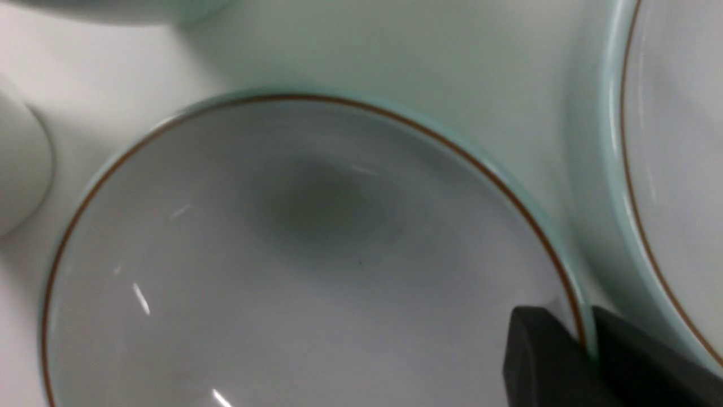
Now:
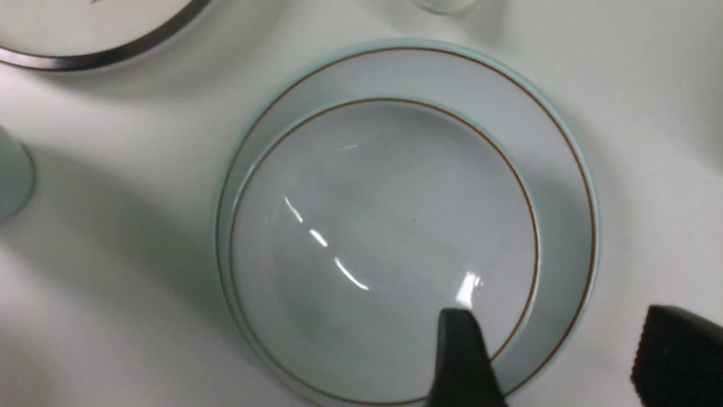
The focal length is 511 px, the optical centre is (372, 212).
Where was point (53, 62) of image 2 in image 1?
out of view
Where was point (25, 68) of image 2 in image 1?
out of view
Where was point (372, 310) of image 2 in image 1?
out of view
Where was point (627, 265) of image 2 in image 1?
out of view
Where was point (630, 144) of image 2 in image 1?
out of view
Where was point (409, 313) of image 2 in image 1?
out of view
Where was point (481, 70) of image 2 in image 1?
out of view
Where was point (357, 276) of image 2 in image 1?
out of view
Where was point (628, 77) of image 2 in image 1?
out of view
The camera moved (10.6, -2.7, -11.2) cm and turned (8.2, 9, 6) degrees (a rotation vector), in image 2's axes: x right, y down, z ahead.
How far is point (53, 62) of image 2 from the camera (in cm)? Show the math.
Match in image 1: out of view, so can't triangulate
Depth ~ 25.2 cm
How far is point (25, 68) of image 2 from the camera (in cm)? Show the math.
Match in image 1: out of view, so can't triangulate
Depth ~ 25.4 cm
